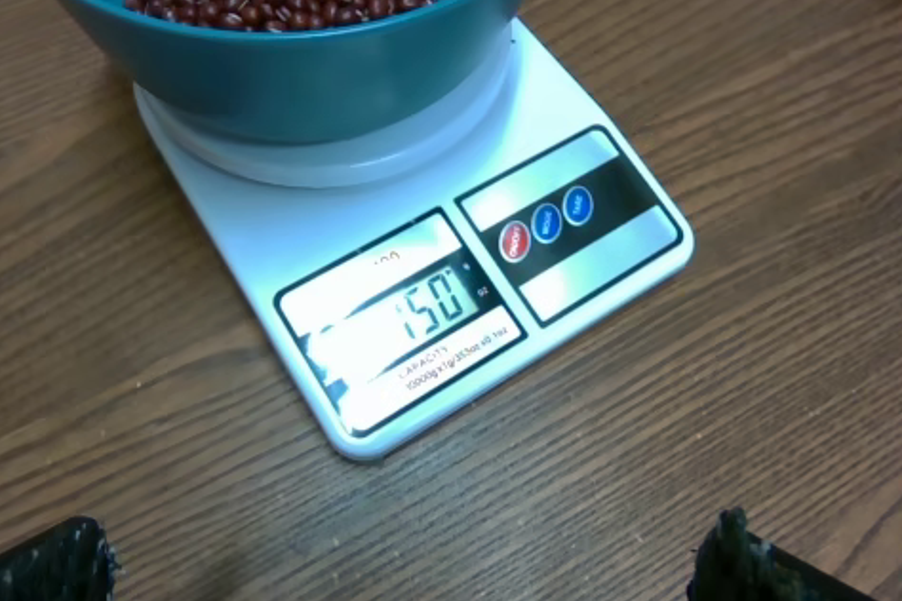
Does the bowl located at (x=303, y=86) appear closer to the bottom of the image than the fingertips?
No.

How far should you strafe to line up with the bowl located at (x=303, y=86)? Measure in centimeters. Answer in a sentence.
The sideways correction needed to align the end effector with the bowl located at (x=303, y=86) is 2.8 centimeters to the left.

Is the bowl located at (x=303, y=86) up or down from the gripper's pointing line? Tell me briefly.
Shift up.

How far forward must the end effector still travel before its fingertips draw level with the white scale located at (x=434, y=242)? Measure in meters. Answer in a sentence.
In the gripper's forward direction, the gap from the tips to the white scale located at (x=434, y=242) measures 0.136 meters.

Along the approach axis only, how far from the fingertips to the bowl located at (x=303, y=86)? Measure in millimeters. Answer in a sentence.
The bowl located at (x=303, y=86) lies ahead of the gripper tips, along the gripper axis, by 100 millimeters.

